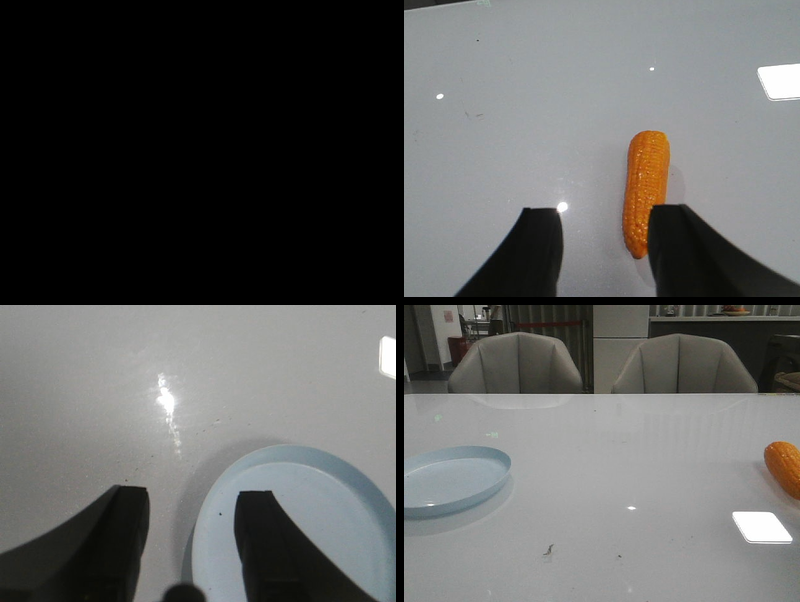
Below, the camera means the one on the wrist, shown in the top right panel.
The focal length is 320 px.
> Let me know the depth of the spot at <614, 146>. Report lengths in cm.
39.5 centimetres
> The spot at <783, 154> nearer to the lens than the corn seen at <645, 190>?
No
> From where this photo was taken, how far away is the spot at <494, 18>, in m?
0.668 metres
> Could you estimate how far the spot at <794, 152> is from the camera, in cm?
35.6 centimetres
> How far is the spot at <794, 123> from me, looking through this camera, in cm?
38.2 centimetres
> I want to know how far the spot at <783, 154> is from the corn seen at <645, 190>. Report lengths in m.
0.169 metres
